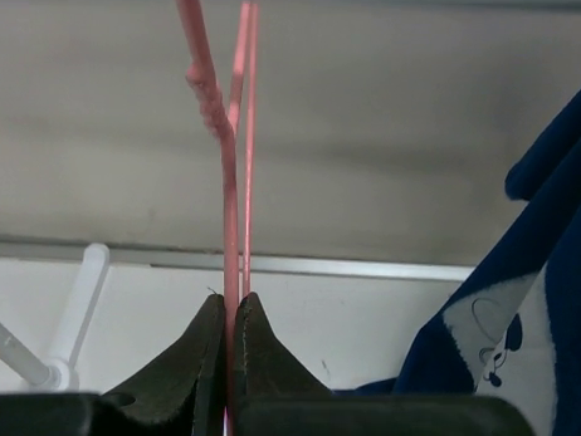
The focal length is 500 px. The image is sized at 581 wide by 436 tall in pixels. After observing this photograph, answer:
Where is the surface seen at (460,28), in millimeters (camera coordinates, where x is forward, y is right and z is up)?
(414, 136, 152)

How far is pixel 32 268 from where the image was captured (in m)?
0.638

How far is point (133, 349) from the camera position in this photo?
570 millimetres

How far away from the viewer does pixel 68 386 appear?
51.9 centimetres

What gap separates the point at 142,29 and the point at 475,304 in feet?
1.247

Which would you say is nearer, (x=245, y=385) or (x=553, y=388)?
(x=245, y=385)

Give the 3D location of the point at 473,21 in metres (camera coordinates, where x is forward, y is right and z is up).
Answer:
(0.411, 0.145, 0.155)

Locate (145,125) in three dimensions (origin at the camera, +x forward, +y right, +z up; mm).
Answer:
(508, -151, 96)

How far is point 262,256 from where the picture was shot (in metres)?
0.662

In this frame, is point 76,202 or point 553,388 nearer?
point 553,388

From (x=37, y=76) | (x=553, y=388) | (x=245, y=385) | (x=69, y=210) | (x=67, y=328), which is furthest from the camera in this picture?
(x=69, y=210)

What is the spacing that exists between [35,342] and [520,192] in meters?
0.550

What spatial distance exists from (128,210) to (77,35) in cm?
24.4

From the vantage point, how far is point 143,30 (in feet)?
1.387

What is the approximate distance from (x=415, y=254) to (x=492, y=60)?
28.8cm

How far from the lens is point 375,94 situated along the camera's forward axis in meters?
0.469

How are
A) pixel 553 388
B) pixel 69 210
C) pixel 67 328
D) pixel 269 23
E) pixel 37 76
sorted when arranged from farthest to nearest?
pixel 69 210 > pixel 67 328 > pixel 37 76 > pixel 269 23 > pixel 553 388

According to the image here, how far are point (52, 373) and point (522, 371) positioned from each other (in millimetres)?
454

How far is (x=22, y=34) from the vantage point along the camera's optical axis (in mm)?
428

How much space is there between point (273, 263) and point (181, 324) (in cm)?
15.0

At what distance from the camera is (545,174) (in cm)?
39.8

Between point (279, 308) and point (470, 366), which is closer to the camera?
point (470, 366)

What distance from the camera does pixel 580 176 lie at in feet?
1.111
